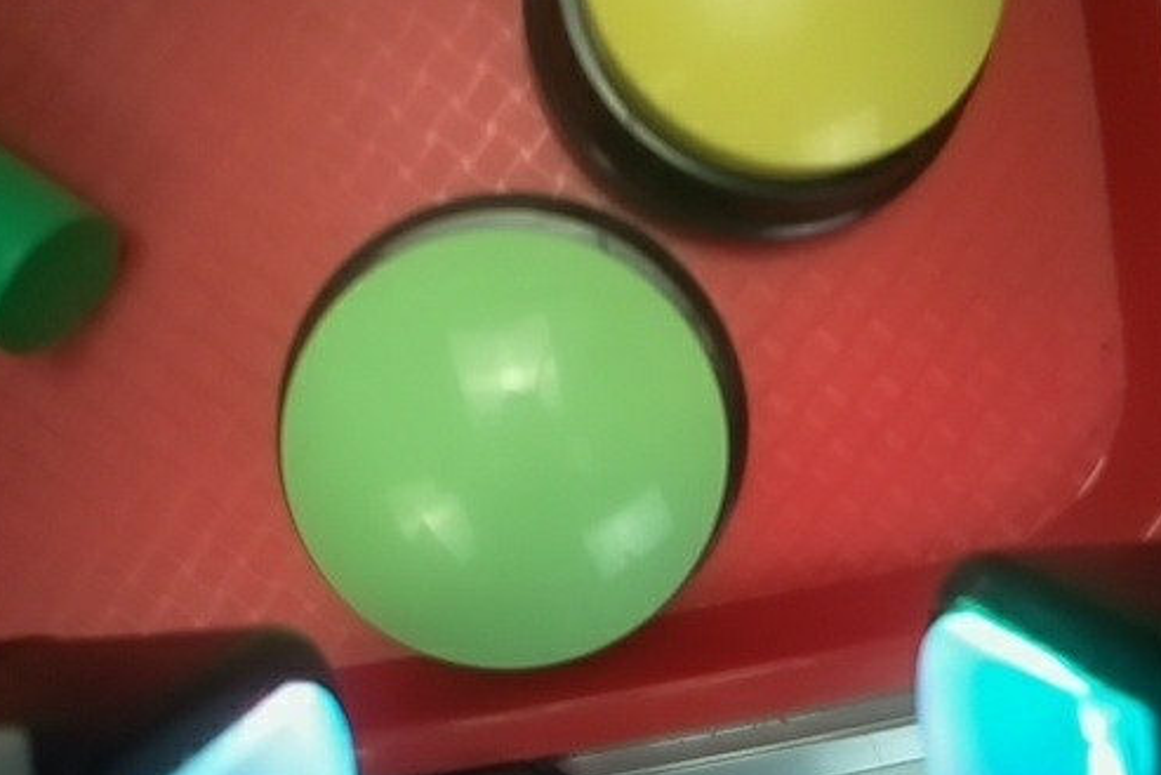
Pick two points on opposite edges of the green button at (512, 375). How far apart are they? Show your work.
True size ≈ 7.9 cm
Opposite edges: (512, 196), (512, 670)
Size in the image = 670 − 196 = 474 px
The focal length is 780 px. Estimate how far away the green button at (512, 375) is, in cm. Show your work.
Distance = focal length × true size ÷ size in the image = 780 × 7.9 ÷ 474 = 13.0 cm
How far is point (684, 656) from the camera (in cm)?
15.2
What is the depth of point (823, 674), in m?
0.148
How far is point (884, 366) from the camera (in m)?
0.162
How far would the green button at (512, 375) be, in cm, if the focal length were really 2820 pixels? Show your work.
Distance = focal length × true size ÷ size in the image = 2820 × 7.9 ÷ 474 = 47.0 cm
